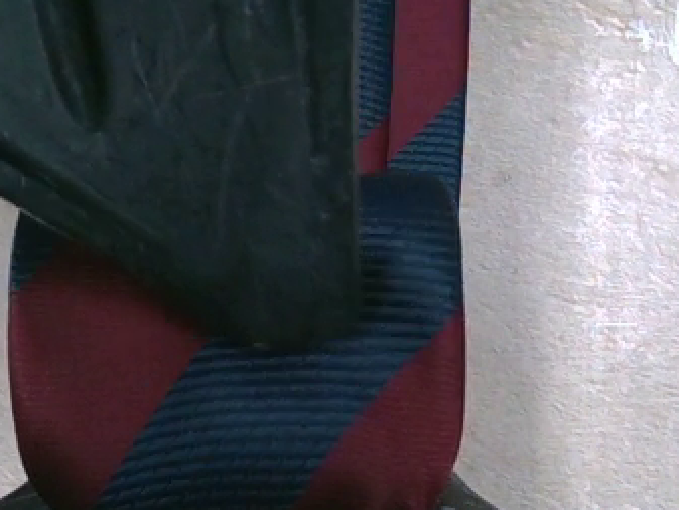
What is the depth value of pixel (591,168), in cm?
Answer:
Depth: 15.8cm.
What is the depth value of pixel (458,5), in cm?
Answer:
Depth: 15.8cm.
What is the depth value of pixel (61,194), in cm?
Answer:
Depth: 8.1cm.
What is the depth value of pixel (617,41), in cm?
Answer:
Depth: 16.0cm.
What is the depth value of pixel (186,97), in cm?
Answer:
Depth: 8.0cm.
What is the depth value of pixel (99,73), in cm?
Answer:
Depth: 7.7cm.
